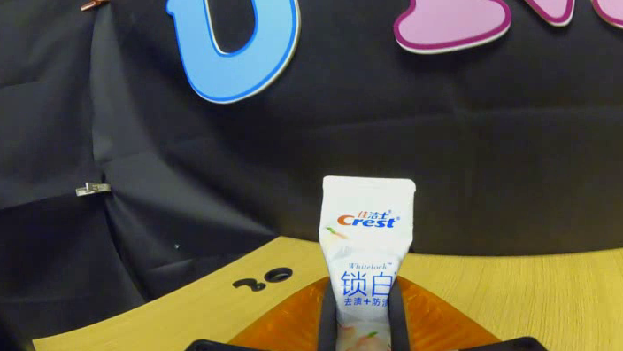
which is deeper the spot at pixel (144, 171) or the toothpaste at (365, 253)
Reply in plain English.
Between the spot at pixel (144, 171) and the toothpaste at (365, 253), the more distant from the lens is the spot at pixel (144, 171).
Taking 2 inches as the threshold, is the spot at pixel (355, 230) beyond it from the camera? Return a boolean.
True
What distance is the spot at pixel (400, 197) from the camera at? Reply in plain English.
In camera coordinates, the spot at pixel (400, 197) has a depth of 14 centimetres.
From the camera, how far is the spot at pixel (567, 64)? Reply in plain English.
Relative to the camera, the spot at pixel (567, 64) sits at a depth of 17 centimetres.
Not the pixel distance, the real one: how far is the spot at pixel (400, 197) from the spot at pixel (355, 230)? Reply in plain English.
The spot at pixel (355, 230) lies at a distance from the spot at pixel (400, 197) of about 3 centimetres.
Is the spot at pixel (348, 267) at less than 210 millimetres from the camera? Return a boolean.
True
